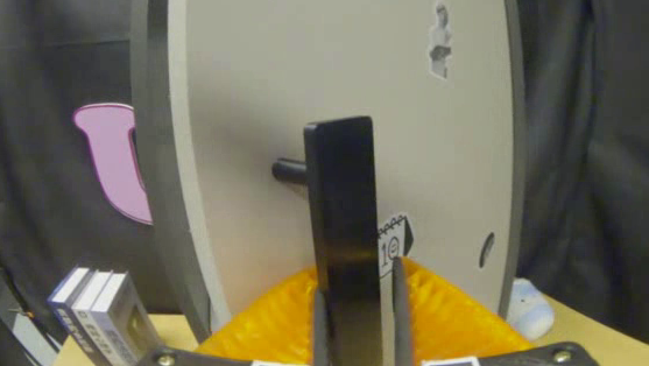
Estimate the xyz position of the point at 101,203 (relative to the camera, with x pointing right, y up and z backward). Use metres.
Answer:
(-0.319, -0.049, -0.485)

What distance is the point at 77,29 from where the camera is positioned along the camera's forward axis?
0.409 m

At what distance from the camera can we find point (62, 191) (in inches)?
18.28

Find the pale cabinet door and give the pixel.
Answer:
(269, 63)

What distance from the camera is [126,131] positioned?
47.2 cm

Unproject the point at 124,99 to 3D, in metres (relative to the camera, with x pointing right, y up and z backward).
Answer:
(-0.275, 0.114, -0.457)

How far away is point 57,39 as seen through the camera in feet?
1.327

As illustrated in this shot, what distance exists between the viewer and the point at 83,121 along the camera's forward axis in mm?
448

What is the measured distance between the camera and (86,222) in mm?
484

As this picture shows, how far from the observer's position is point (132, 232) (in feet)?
1.660

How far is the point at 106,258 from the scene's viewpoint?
50.3cm
